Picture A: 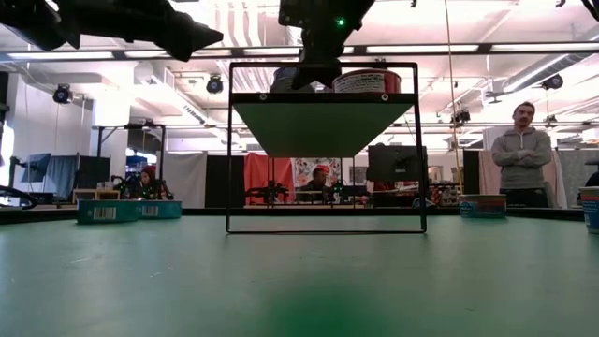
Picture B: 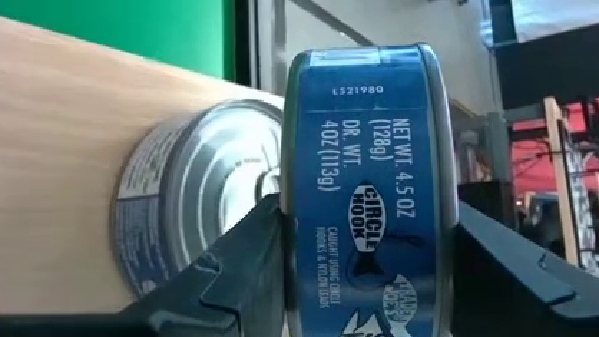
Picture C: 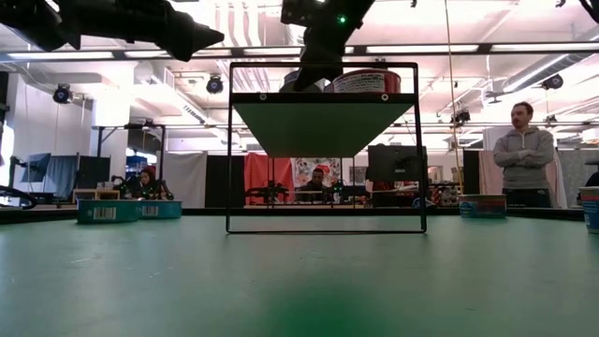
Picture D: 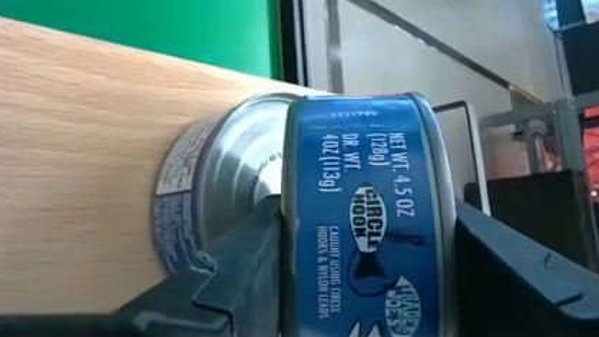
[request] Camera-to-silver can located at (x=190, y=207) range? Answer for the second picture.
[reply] 15.1 centimetres
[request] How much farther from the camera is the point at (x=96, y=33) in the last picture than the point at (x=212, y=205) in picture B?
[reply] 15.3 centimetres
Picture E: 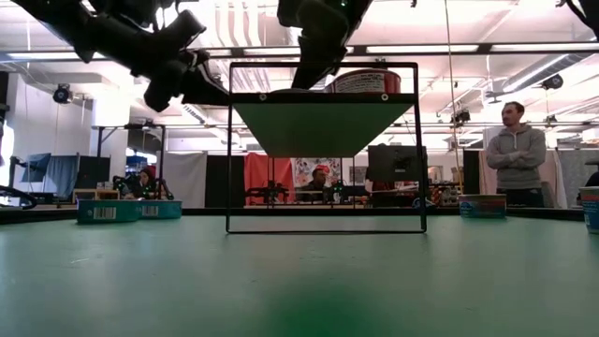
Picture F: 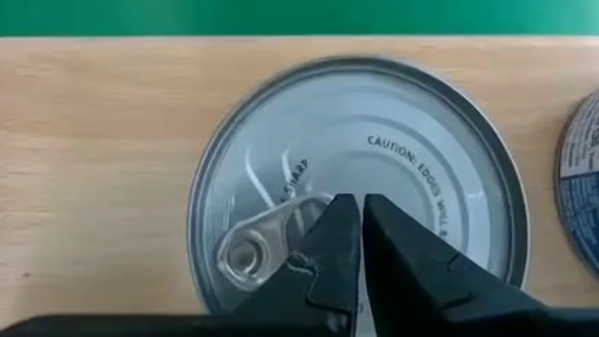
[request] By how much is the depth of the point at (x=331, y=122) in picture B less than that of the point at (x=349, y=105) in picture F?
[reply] 2.9 centimetres
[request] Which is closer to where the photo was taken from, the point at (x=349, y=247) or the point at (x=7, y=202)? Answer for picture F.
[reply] The point at (x=349, y=247)
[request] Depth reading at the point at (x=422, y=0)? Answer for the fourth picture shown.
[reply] 255.4 centimetres
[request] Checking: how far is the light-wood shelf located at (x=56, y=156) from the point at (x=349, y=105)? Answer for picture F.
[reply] 8.7 centimetres
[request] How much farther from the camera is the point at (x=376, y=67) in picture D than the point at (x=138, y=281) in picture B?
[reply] 195.1 centimetres
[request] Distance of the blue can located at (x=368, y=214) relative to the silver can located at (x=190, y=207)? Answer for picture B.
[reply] 8.0 centimetres
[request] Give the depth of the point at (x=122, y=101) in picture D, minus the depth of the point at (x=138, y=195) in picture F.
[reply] 2.6 centimetres
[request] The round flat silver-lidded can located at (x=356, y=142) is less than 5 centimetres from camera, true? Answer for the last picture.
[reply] No
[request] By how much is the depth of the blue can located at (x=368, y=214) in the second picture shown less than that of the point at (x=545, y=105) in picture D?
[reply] 269.3 centimetres
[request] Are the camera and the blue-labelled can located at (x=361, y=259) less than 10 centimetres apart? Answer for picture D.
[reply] Yes
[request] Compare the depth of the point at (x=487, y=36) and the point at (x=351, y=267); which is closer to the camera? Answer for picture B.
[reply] The point at (x=351, y=267)
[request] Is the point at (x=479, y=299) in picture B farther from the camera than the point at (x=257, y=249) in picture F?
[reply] No
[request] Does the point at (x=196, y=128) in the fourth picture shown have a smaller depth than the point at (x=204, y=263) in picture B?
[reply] No
